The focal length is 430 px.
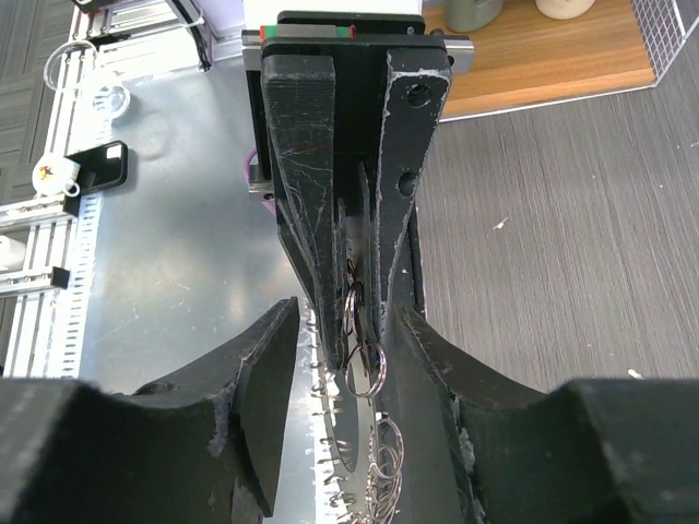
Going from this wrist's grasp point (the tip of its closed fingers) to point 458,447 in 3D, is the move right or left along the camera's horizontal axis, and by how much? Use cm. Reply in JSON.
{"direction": "right", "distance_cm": 1.8}

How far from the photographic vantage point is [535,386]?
462 mm

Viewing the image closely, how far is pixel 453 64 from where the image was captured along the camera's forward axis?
0.148 meters

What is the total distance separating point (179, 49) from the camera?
71.5cm

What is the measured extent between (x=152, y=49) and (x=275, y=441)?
81.3cm

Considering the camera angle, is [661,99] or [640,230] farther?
[661,99]

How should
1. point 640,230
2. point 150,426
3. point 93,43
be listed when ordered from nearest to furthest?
point 150,426 → point 640,230 → point 93,43

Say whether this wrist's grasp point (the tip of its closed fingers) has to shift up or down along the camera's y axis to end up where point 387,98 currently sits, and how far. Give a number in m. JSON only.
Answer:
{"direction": "up", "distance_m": 0.069}

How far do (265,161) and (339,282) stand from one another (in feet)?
0.219

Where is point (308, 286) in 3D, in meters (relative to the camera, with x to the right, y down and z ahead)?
(-0.019, 0.011, 0.193)

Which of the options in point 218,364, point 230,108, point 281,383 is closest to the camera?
point 218,364

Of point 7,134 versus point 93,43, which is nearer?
point 93,43

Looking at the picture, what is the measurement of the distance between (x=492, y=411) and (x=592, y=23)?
2.241 ft

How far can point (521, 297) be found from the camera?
0.491m

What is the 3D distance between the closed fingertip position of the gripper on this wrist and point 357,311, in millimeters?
26

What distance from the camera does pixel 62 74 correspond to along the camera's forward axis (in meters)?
0.755

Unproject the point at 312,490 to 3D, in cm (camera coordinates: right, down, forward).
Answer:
(-4.3, 25.9, 48.0)

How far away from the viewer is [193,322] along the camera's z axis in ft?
1.856

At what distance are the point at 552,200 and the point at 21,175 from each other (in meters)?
2.117

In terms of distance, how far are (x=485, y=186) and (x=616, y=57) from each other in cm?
23.7

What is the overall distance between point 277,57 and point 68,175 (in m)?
0.666

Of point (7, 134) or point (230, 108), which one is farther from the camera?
point (7, 134)

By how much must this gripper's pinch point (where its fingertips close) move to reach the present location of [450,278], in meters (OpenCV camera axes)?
(0.122, 0.003, 0.365)

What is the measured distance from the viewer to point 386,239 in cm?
16.2

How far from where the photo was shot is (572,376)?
0.457 metres

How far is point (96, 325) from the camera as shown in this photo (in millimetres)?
597

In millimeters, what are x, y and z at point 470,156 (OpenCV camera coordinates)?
(154, -136, 553)
